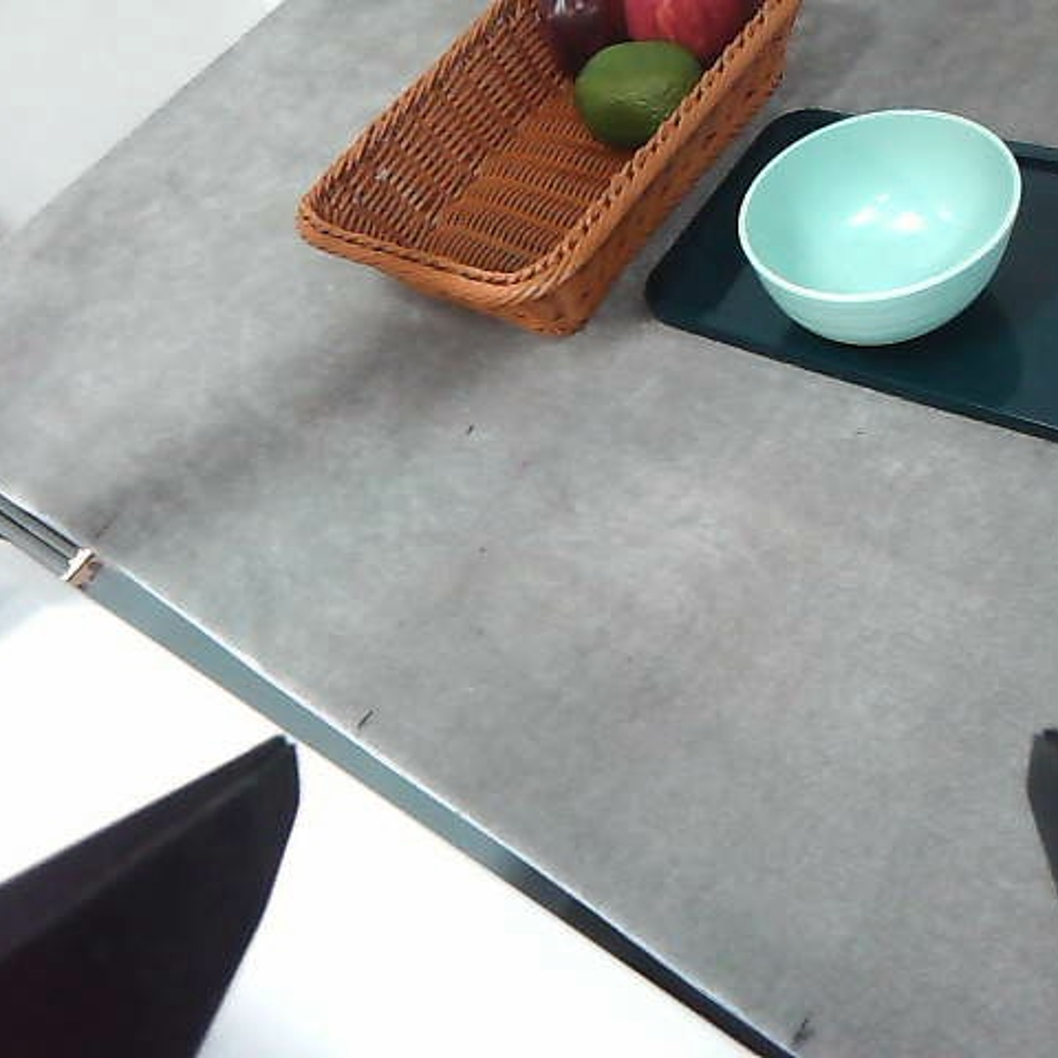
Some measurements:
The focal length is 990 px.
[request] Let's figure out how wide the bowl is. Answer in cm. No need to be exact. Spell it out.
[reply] Twelve centimetres.
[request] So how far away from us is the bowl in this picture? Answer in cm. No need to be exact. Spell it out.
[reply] Forty-eight centimetres.
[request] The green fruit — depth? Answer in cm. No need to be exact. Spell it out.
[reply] Fifty-four centimetres.
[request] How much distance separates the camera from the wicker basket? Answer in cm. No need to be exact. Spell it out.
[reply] Sixty centimetres.
